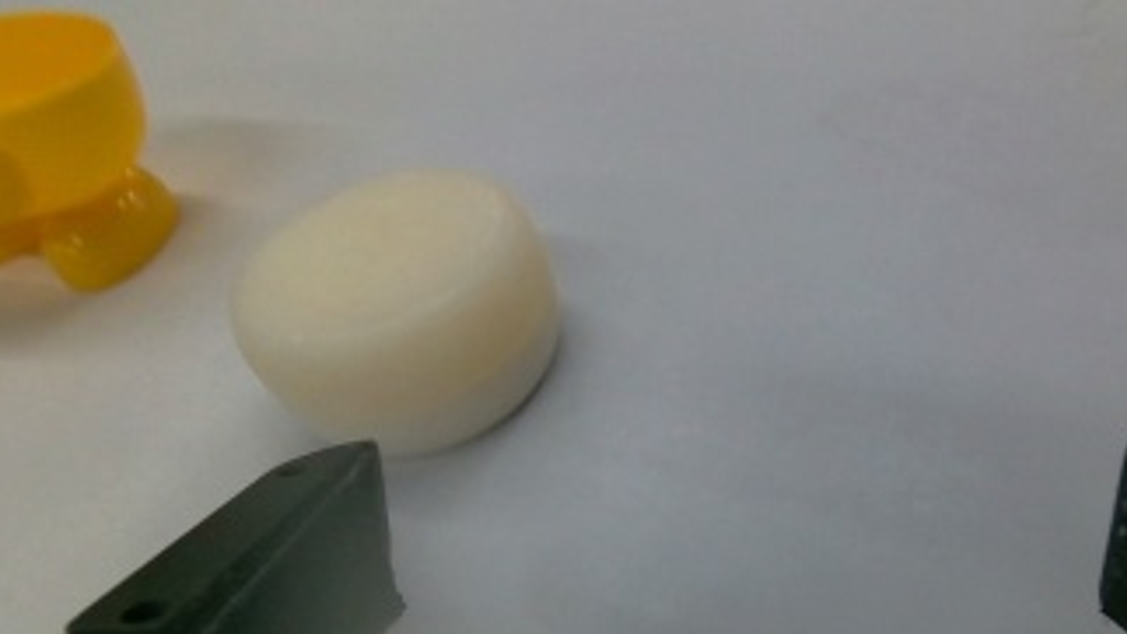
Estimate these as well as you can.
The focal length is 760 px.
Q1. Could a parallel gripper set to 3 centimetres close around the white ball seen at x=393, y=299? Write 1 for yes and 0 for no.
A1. 0

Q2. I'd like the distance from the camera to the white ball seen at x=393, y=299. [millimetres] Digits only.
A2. 145

